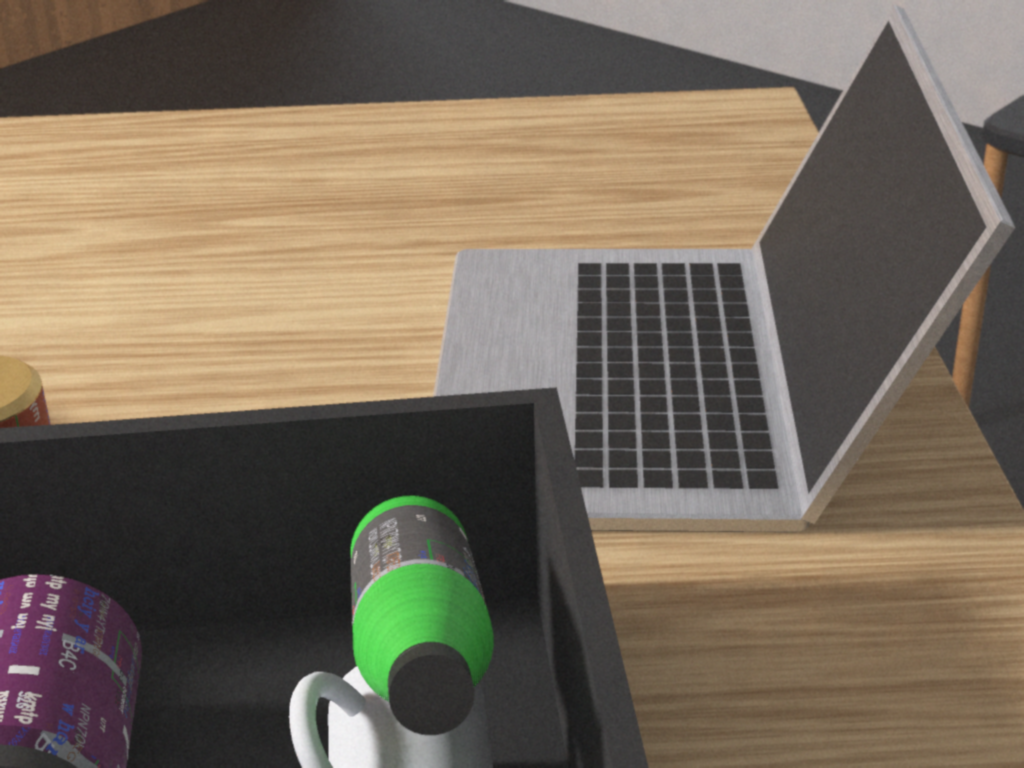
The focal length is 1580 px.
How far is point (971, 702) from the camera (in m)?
0.73
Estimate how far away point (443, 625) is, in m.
0.57
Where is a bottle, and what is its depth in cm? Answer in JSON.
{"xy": [419, 613], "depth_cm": 57.7}
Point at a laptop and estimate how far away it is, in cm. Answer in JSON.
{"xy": [754, 332], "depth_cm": 100.1}
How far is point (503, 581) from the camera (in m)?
0.79
